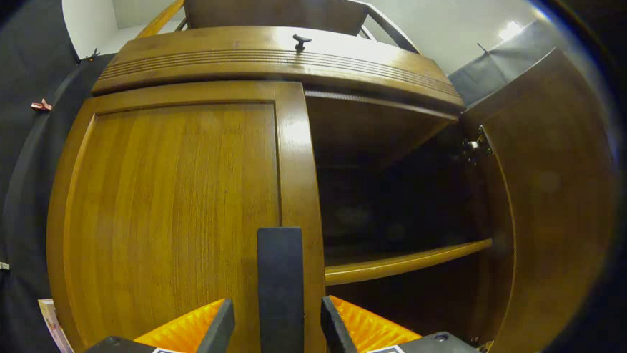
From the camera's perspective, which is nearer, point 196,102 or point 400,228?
point 196,102

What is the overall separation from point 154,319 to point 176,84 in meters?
0.27

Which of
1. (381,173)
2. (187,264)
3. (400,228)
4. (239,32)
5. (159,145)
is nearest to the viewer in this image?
(187,264)

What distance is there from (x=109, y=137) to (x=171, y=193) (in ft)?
0.36

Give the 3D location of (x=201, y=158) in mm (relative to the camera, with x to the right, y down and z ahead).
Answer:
(-97, -19, 181)

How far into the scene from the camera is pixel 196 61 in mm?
218

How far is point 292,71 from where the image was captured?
9.38 inches

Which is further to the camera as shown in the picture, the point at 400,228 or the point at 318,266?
the point at 400,228

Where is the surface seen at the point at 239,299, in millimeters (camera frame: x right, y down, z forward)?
(-54, 108, 145)

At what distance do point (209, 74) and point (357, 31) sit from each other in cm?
70.2

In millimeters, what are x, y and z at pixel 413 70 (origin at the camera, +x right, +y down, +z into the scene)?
(171, -195, 313)

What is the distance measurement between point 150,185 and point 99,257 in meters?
0.09

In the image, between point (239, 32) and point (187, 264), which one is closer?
point (187, 264)

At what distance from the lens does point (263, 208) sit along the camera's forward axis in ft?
0.59

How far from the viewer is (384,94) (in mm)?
279

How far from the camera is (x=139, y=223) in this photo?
0.15 meters

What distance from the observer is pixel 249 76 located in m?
0.23

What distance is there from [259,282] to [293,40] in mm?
331

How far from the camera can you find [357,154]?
460 mm

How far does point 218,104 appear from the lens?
20.6 centimetres

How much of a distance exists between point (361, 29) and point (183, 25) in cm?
59.1

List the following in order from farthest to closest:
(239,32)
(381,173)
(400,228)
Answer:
(381,173) > (400,228) > (239,32)

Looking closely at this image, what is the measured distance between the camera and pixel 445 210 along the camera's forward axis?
1.208 ft
